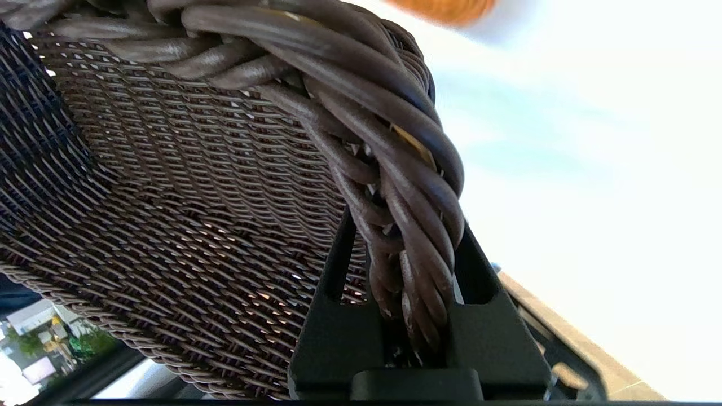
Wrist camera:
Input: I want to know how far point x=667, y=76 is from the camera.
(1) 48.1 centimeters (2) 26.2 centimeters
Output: (2) 26.2 centimeters
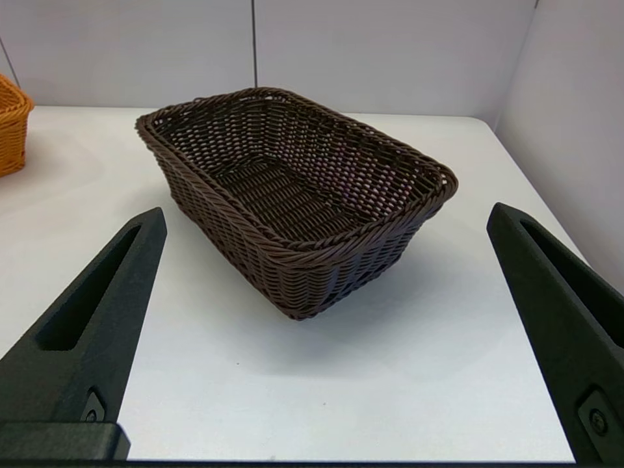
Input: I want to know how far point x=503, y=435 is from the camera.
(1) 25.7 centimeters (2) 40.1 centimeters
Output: (1) 25.7 centimeters
